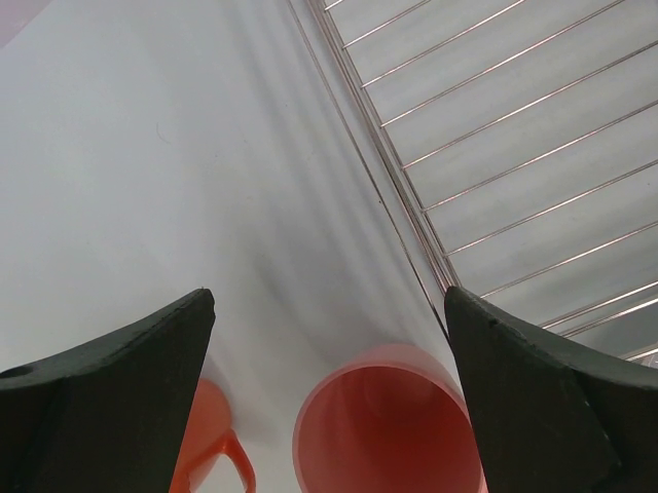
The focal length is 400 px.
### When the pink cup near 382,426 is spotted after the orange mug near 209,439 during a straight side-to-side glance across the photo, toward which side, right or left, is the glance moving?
Right

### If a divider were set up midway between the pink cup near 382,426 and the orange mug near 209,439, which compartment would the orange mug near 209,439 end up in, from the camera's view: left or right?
Left

